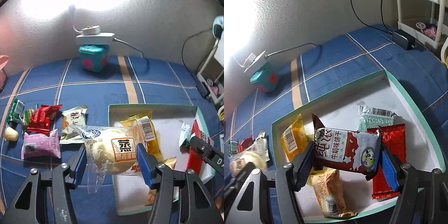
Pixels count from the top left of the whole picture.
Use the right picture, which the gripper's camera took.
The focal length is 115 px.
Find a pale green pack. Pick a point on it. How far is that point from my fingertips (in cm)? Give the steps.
Where the fingertips would meet: at (346, 144), depth ~ 12.9 cm
Pale green pack: at (376, 118), depth ~ 18.3 cm
Forward = object depth - fingertip depth = 18.3 - 12.9 = 5.4 cm
Right of the fingertips ~ 5.0 cm
Down from the fingertips ~ -2.7 cm
Distance = sqrt(forward**2 + right**2 + down**2) = sqrt(5.4**2 + 5.0**2 + (-2.7)**2) = 7.8 cm
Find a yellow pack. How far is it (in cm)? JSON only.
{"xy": [294, 141], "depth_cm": 17.8}
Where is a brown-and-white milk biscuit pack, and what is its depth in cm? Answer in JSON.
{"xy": [347, 150], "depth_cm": 10.1}
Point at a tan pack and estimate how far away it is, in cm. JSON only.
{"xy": [328, 192], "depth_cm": 13.8}
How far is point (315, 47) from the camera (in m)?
0.385
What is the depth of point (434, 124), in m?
0.177
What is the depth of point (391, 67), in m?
0.259
